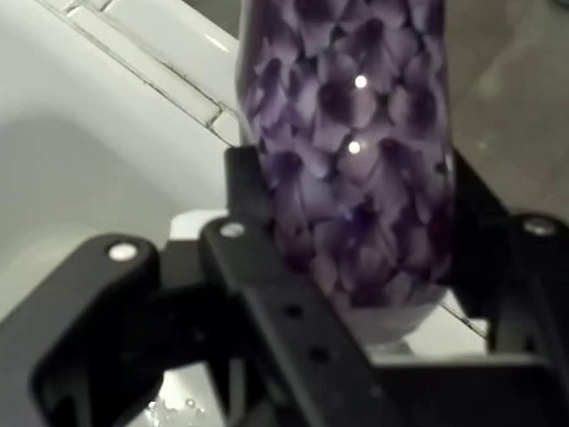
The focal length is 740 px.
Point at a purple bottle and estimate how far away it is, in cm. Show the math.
Pixel: (345, 101)
Endpoints: (241, 42), (442, 36)
Size in pixels = √((442 - 241)² + (42 - 36)²) = 201 px
Physical size ≈ 4.0 cm
Depth = focal length × physical size / size in pixels = 740 × 4.0 / 201 = 14.7 cm
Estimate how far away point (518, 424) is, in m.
0.09
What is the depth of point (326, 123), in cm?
14.5
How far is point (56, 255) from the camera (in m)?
0.56
